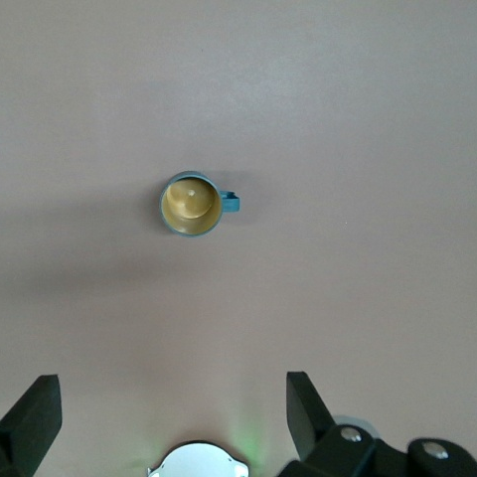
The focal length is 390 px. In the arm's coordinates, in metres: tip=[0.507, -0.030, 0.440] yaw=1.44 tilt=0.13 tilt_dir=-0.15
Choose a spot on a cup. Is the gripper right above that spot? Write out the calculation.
Cup: pixel (193, 204)
Where the gripper would land: (189, 208)
Error right in the picture ≈ 0.005 m
Error up in the picture ≈ 0.007 m
Picture right, in the arm's axes = (cos(yaw), sin(yaw)) = (cos(1.44), sin(1.44)) = (0.130, 0.991)
Picture up, in the arm's axes = (-sin(yaw), cos(yaw)) = (-0.991, 0.130)
Move = error right × picture right + error up × picture up = 0.005 × (0.130, 0.991) + 0.007 × (-0.991, 0.130) = (-0.006, 0.006) m
Goal = tip + move = (0.507, -0.030) + (-0.006, 0.006) = (0.501, -0.024) m
Length of the move = √((-0.006)² + 0.006²) = 0.008 m
Lined up (within 0.02 m)? 0.008 < 0.02, so yes
